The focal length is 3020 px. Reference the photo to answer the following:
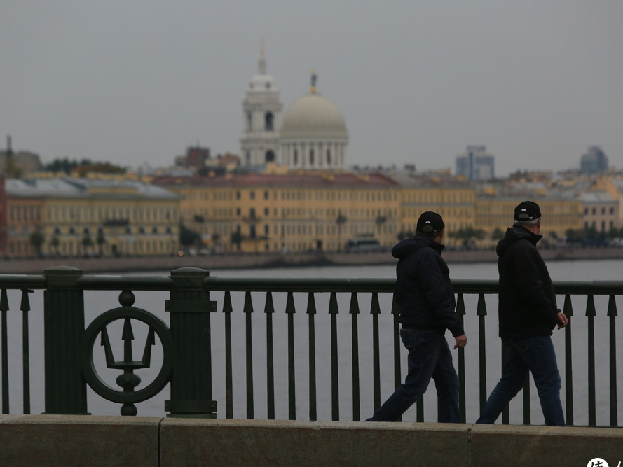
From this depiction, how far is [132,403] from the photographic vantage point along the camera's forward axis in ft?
38.2

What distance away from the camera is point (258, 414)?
1650 inches

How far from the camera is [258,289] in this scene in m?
11.9

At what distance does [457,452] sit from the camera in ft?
33.9

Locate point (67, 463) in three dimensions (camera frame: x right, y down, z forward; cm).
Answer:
(-87, 83, 1083)

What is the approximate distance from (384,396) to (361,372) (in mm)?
8504

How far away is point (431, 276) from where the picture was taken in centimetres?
1151

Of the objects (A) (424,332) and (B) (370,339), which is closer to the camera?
(A) (424,332)

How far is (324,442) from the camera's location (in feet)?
34.5

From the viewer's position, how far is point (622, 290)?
1158 cm

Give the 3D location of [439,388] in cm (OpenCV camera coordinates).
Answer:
(50, 61, 1195)

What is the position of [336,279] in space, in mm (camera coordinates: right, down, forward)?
(99, 178, 11804)

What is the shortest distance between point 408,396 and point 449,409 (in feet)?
0.56

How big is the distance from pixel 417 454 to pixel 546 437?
0.47 m

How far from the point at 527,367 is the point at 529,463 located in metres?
1.60

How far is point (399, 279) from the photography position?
11686 millimetres

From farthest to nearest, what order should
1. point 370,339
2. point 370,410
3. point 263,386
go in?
1. point 370,339
2. point 263,386
3. point 370,410

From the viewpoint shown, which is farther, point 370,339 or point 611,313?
point 370,339

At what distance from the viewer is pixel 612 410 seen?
38.2 ft

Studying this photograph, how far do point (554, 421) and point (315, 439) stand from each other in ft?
4.60

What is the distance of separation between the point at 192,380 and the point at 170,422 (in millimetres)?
844

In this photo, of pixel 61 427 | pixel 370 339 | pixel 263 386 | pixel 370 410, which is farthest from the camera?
pixel 370 339

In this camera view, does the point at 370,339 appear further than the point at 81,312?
Yes
